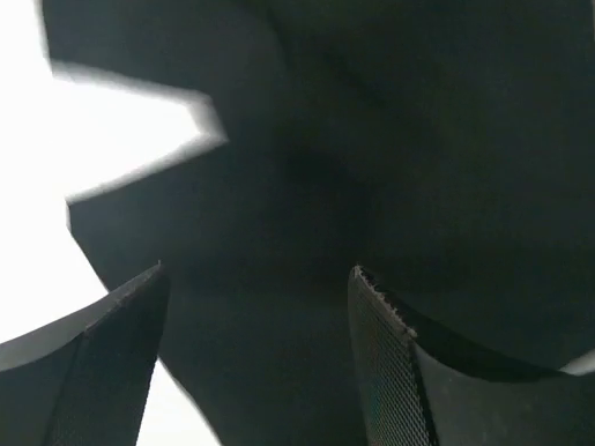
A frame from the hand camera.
What is the distance between the camera and the spot at pixel (128,387)?
=> 110 millimetres or so.
What depth would a depth sensor at the camera report for the spot at pixel (417,4)?
=> Estimated at 267 millimetres.
Along the viewing direction, how far away is the spot at pixel (272,184)?
=> Roughly 280 millimetres.
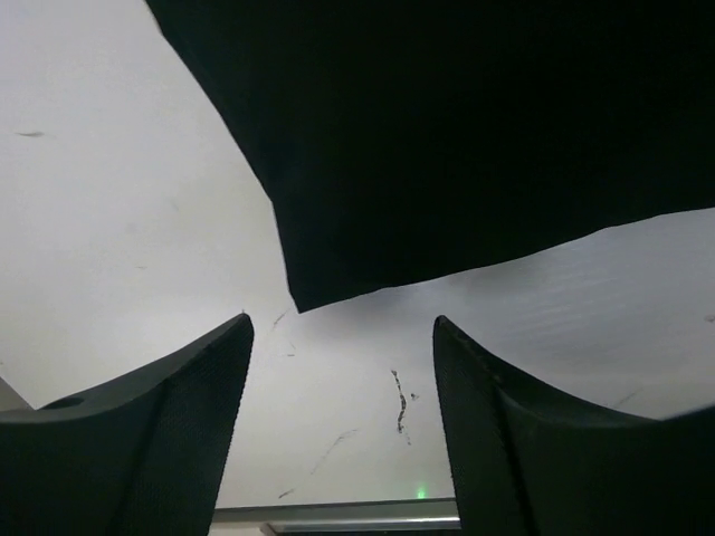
What is the distance between the camera and the spot at pixel (41,21)?
=> 152 millimetres or so.
What depth would a depth sensor at the camera report for the spot at pixel (130,438)?
=> Estimated at 70 millimetres.
Along the viewing direction, how far away is the spot at pixel (678,334)?
=> Roughly 147 millimetres.
